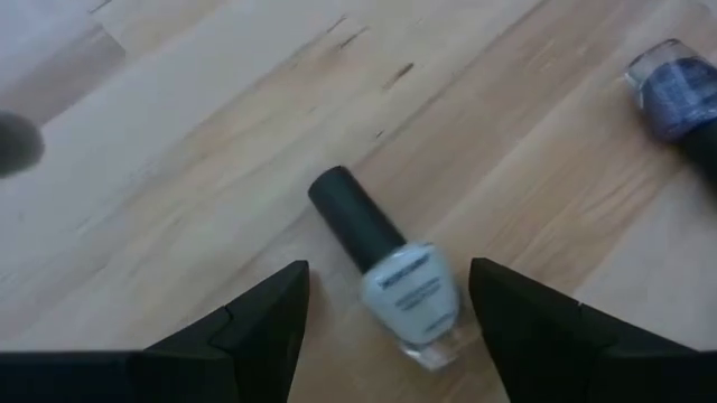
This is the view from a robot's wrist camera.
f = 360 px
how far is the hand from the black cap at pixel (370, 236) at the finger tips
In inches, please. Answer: 0.5
